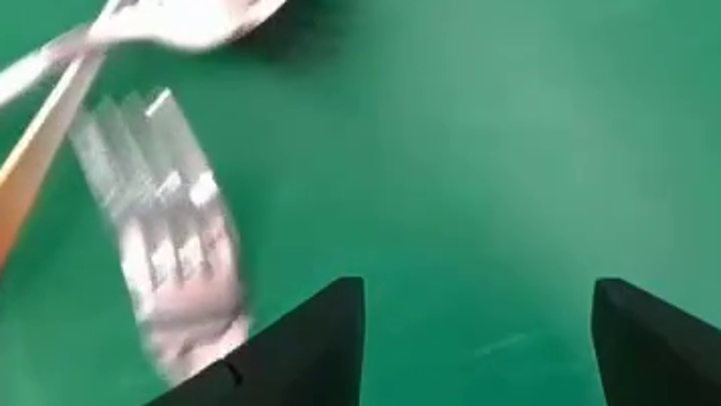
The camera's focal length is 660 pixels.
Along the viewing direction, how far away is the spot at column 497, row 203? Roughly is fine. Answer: 6 in
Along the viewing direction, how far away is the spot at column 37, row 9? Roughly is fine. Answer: 7 in
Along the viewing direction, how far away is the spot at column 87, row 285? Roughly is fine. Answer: 7 in
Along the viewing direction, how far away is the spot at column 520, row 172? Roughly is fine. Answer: 6 in
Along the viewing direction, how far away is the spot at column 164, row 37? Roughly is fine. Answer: 6 in
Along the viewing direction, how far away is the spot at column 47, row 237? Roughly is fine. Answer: 7 in
